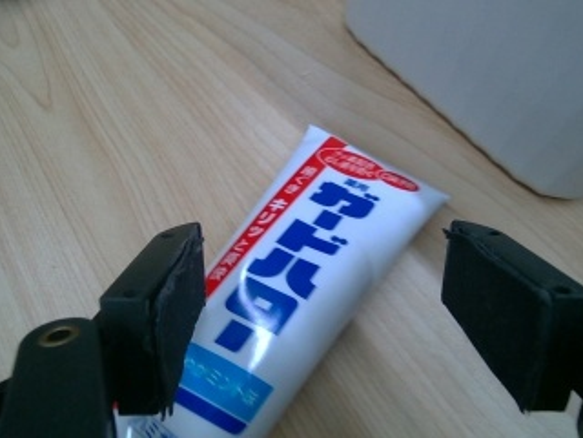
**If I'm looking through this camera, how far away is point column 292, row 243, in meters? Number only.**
0.122

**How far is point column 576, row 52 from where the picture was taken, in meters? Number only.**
0.114

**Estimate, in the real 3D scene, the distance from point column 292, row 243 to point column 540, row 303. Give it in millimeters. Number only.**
70

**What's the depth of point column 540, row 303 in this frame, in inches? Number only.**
2.6

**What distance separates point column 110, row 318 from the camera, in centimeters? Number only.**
6.3

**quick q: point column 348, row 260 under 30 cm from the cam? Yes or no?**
Yes

